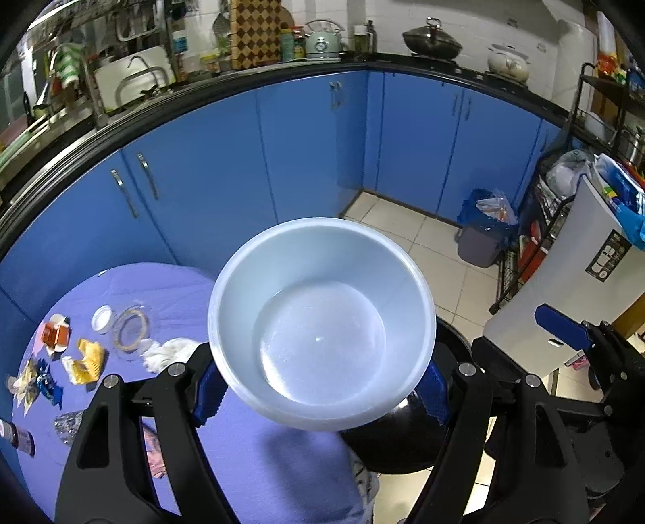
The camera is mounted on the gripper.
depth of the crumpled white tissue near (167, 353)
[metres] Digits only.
0.190

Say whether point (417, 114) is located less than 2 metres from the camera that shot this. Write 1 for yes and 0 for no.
1

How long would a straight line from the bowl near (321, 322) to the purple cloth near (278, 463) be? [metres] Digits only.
0.143

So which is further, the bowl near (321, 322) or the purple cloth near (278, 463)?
purple cloth

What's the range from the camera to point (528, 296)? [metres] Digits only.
0.557

